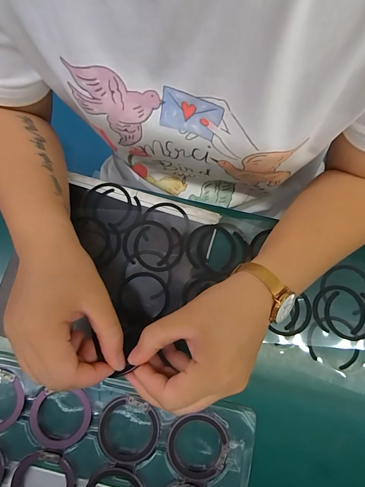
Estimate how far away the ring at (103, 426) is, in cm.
27.8
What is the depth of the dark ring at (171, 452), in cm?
27.5
